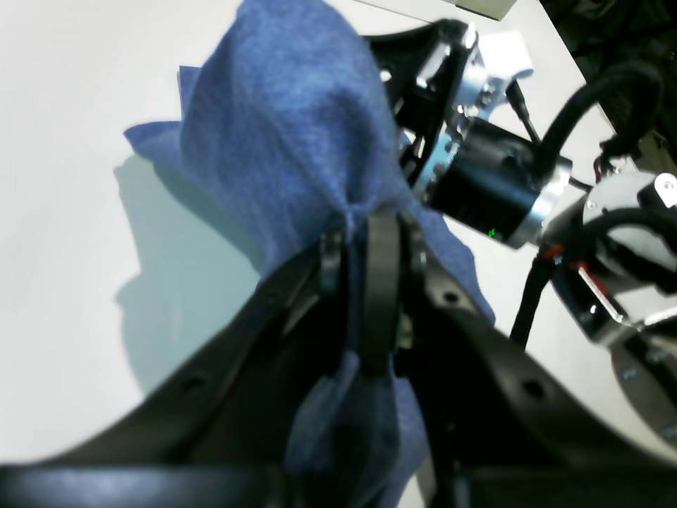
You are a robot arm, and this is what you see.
Measured in 3D, the distance from point column 376, row 406 to point column 253, row 286 is 199 millimetres.
Of point column 376, row 406 and point column 253, row 286, the camera is closer to point column 376, row 406.
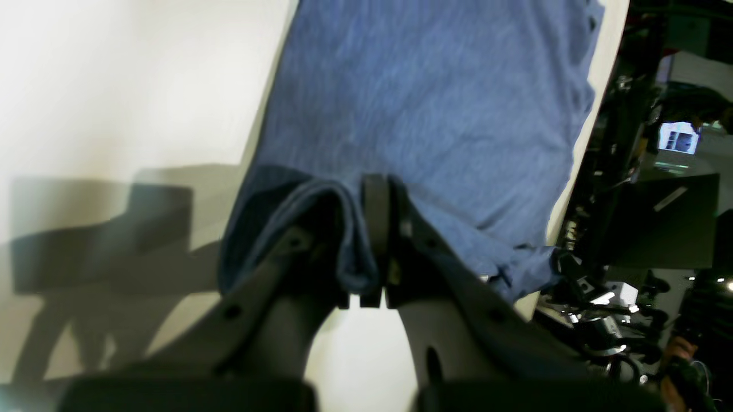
Measured in 3D, the distance from point column 322, row 33 to point column 133, row 159 is 85 millimetres.
Of point column 551, row 27 and point column 337, row 171, the camera is closer to point column 337, row 171.
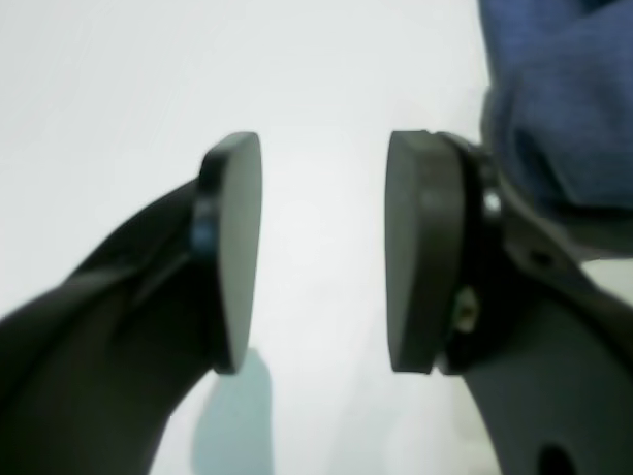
Measured in 3D, the distance from point column 212, row 121 to point column 485, row 228 is 173 millimetres.
Of point column 381, row 39 and point column 28, row 236, the camera is closer to point column 28, row 236.
